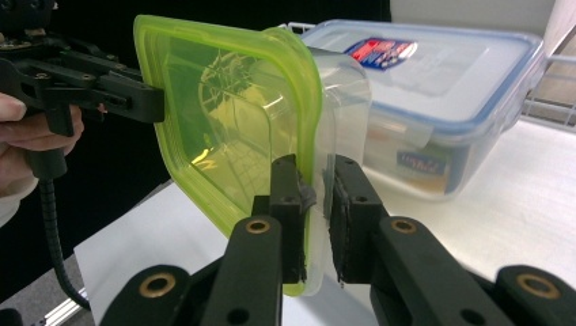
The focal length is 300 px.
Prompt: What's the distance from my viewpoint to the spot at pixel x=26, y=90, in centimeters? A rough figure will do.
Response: 18 cm.

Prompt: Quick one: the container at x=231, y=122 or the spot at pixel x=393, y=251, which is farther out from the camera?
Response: The container at x=231, y=122.

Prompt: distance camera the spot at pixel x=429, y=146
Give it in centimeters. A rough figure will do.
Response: 18 cm.

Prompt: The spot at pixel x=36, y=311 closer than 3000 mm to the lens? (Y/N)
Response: Y.

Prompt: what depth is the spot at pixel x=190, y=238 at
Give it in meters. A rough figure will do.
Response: 0.49 m.

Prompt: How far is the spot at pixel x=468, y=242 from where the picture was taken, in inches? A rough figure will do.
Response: 7 in.

